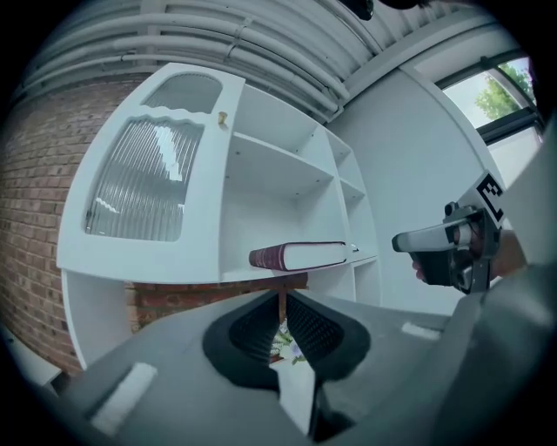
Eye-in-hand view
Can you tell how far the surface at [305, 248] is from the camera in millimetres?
217 mm

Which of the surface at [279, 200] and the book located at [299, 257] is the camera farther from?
the surface at [279, 200]

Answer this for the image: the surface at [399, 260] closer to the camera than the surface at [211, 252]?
no

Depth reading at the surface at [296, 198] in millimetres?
634 mm

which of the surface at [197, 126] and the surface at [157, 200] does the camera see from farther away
the surface at [197, 126]

